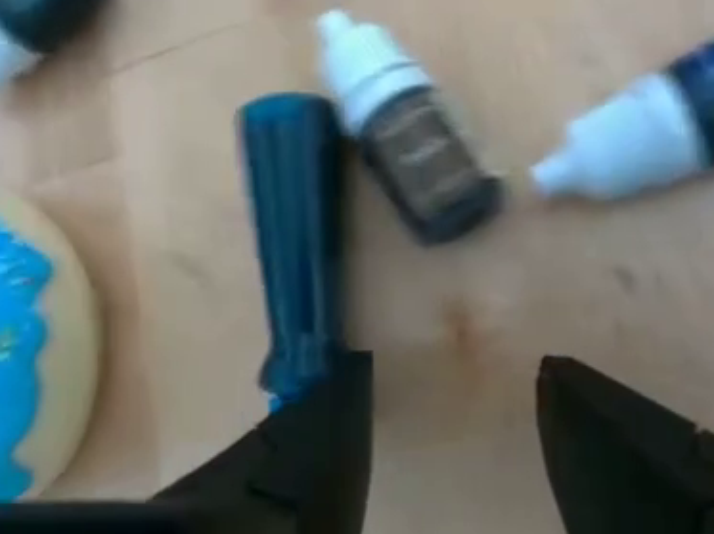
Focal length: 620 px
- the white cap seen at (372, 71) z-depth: 120 millimeters
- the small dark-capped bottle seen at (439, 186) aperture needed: 17 millimeters
